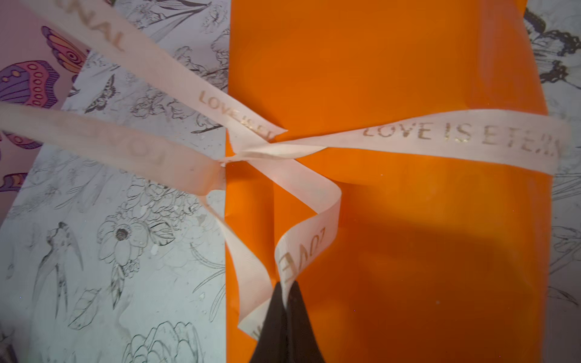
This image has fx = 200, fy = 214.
- To keep clear of the cream lettered ribbon @ (517, 139), should the operator jog the gripper to the right or left, as seen in the camera image?
- Left.
- Does the part of the orange paper @ (426, 284) lie within pixel columns 0 to width / 2?
- No.
- Hooking the cream lettered ribbon @ (517, 139) and towing it leftward across the picture would take it which way, away from the centre or toward the centre?
- Toward the centre.
